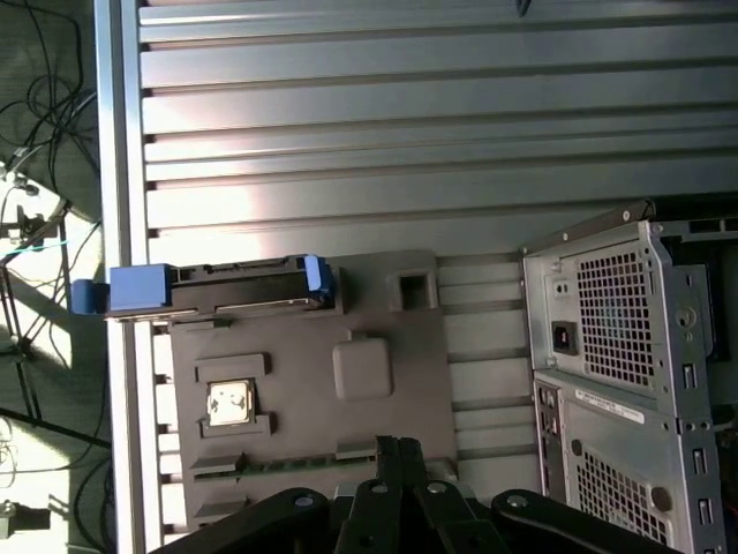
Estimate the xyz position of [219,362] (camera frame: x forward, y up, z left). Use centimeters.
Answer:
(35.4, -6.2, 11.6)

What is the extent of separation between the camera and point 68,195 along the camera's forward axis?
3.886ft

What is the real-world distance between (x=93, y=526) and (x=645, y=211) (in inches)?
55.87

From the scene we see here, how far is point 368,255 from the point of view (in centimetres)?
37.2

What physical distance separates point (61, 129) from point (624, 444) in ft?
4.678

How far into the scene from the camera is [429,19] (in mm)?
390

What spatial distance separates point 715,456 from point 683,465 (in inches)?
0.61

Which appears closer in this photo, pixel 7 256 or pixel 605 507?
pixel 605 507

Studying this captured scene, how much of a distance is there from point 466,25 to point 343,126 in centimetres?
13.9

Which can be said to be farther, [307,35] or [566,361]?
[307,35]

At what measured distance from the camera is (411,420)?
0.366 metres

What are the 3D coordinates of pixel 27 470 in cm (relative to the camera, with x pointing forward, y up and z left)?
(115.5, -47.9, 87.6)

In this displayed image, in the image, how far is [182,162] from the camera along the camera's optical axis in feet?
1.243

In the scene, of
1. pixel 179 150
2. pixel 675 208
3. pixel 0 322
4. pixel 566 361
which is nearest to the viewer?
pixel 675 208

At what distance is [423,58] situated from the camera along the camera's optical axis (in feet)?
1.274

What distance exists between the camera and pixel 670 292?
0.678ft

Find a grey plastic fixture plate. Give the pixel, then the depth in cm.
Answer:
(301, 398), 36.4 cm

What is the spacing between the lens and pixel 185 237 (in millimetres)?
375
